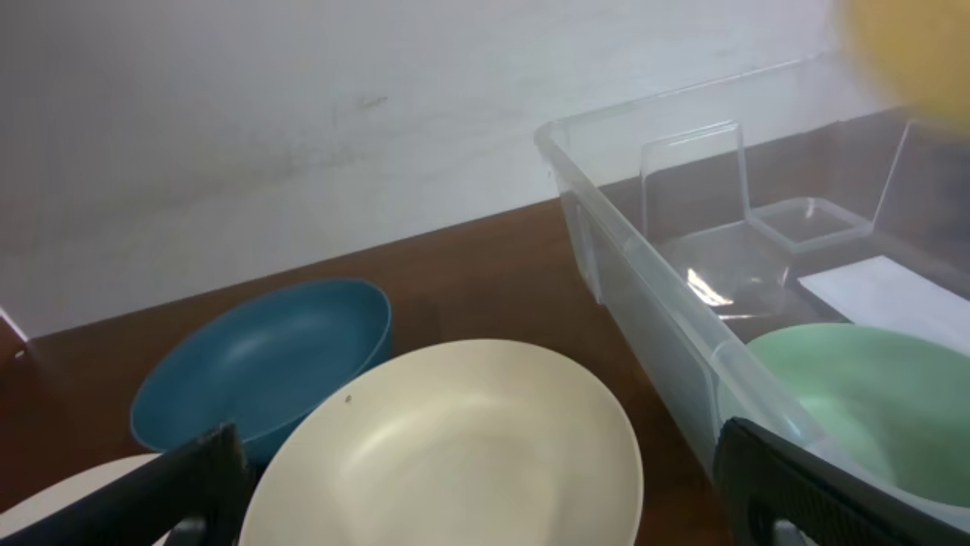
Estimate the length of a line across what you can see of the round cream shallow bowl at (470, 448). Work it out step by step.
Real span ~ 19.5 cm
Edges: (285, 442), (635, 442)
Apparent span = 635 - 285 = 350 px
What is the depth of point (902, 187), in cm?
36.9
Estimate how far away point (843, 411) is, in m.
0.264
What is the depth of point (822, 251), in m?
0.404
